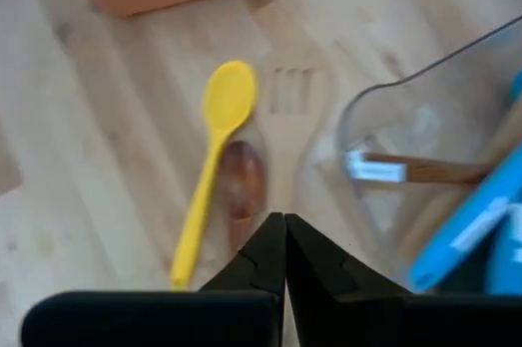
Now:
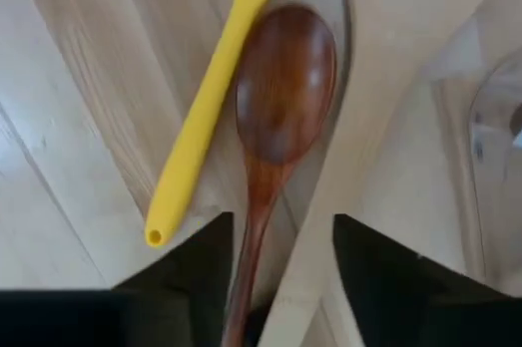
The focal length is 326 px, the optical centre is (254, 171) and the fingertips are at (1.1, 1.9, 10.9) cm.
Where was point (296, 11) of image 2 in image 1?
[236, 143]
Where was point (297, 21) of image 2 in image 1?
[237, 147]
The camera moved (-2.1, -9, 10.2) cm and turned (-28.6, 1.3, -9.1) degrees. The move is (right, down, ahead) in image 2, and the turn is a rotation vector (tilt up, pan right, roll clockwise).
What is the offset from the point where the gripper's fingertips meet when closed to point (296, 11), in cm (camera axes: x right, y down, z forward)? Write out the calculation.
Match in image 1: (236, 143)
Lens distortion: small
With the camera's turn undone = (236, 143) rotated by (28.6, -1.3, 9.1) degrees = (245, -48)
Disparity in y = -48 − 11 = -59 px
Pixels from centre = -48 − 171 = -219 px
Depth = (focal length × move down − pixels from centre × move ahead) / disparity = (326 × (-9) − (-219) × 10.2) / (-59) = (-2934 − (-2233.8)) / (-59) = -700.2 / (-59) = 11.9 cm
Right of the camera = (x − centre x) × depth / focal length = (296 − 254) × 11.9 / 326 = 1.5 cm
Down from the camera = (y − centre y) × depth / focal length = (11 − 171) × 11.9 / 326 = -5.8 cm
Offset = (right, down, depth) − fingertips = (1.5, -5.8, 11.9) − (1.1, 1.9, 10.9) = (0.4, -7.7, 1.0) cm
Between the fingers? no
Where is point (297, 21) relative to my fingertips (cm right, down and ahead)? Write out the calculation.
Match in image 1: (237, 147)
Lens distortion: small
With the camera's turn undone = (237, 147) rotated by (28.6, -1.3, 9.1) degrees = (245, -42)
Disparity in y = -42 − 21 = -63 px
Pixels from centre = -42 − 171 = -213 px
Depth = (focal length × move down − pixels from centre × move ahead) / disparity = (326 × (-9) − (-213) × 10.2) / (-63) = (-2934 − (-2172.6)) / (-63) = -761.4 / (-63) = 12.1 cm
Right of the camera = (x − centre x) × depth / focal length = (297 − 254) × 12.1 / 326 = 1.6 cm
Down from the camera = (y − centre y) × depth / focal length = (21 − 171) × 12.1 / 326 = -5.6 cm
Offset = (right, down, depth) − fingertips = (1.6, -5.6, 12.1) − (1.1, 1.9, 10.9) = (0.5, -7.5, 1.2) cm
Between the fingers? no
